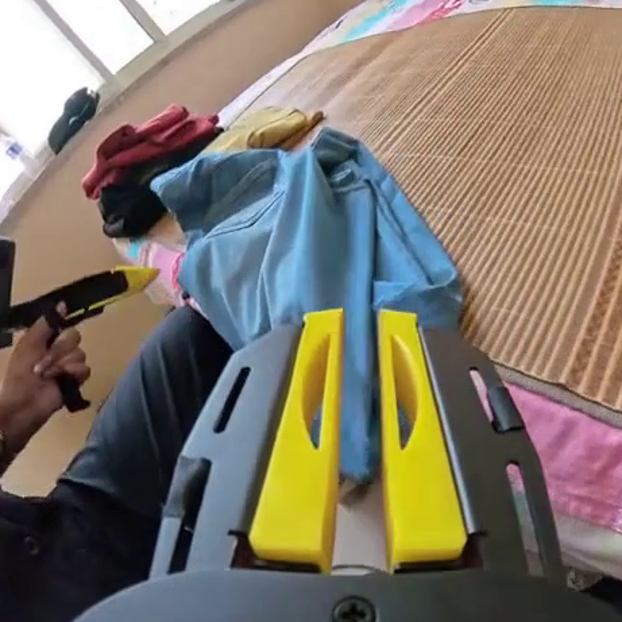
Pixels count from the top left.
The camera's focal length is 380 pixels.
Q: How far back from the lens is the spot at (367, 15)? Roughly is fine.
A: approx. 107 cm
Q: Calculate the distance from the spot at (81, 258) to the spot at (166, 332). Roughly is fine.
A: approx. 116 cm
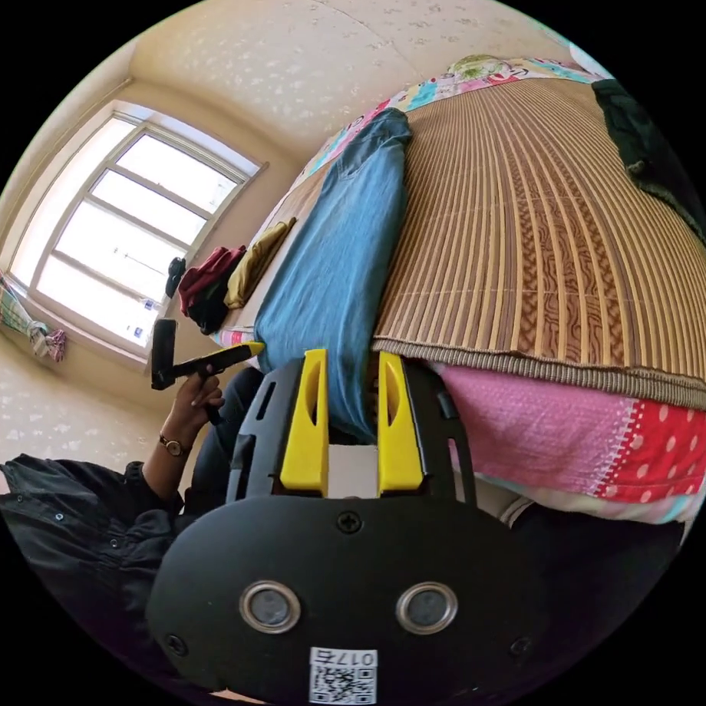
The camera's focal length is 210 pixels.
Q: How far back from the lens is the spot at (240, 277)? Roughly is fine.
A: approx. 51 cm
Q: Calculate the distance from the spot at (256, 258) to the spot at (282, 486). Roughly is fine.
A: approx. 58 cm
